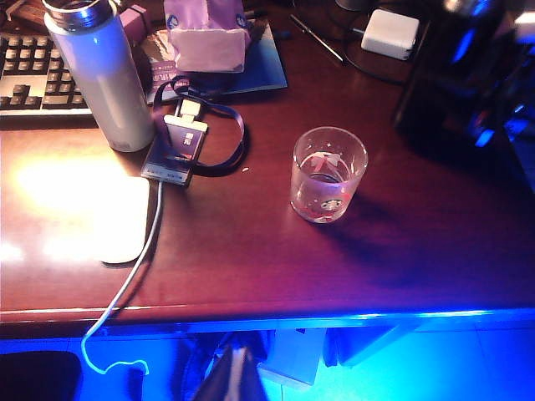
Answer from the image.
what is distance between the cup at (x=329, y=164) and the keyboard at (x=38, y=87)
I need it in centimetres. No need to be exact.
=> 41
